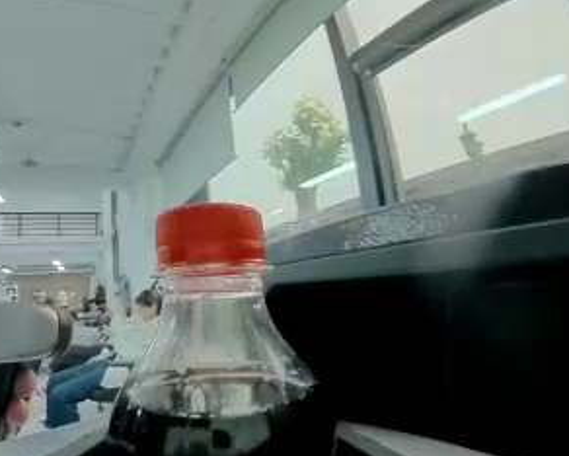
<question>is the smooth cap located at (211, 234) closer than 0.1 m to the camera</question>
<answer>yes</answer>
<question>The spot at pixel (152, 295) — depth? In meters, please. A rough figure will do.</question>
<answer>approximately 1.94 m</answer>
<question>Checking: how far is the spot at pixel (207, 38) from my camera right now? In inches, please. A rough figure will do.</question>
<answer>approximately 71 in</answer>
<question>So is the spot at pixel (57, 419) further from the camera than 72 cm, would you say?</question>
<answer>yes</answer>
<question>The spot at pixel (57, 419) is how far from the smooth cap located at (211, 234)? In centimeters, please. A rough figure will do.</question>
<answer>approximately 201 cm</answer>
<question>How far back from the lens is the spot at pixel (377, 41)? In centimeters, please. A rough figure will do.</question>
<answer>approximately 114 cm</answer>
